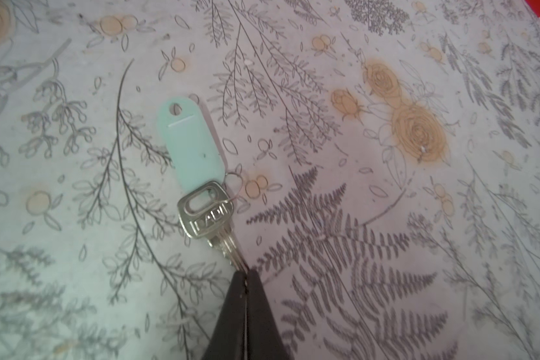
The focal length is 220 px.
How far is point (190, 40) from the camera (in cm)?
13.2
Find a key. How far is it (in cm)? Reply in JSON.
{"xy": [205, 223], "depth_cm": 10.2}
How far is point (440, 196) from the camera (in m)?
0.137
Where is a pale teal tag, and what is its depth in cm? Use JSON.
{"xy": [181, 122], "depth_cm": 11.5}
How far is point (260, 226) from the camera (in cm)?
10.9
